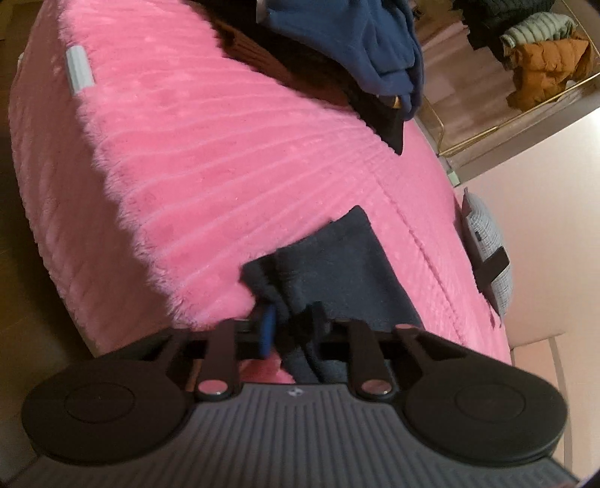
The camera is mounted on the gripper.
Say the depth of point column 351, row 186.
That's 31.2 cm.
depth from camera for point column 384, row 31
30.0 cm or so.
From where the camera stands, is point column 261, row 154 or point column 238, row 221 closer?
Looks like point column 238, row 221.
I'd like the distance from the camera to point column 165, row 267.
12.6 cm from the camera.
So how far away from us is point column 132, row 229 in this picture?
It's about 12.3 cm away.
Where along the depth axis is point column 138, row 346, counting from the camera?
Roughly 7.4 cm.
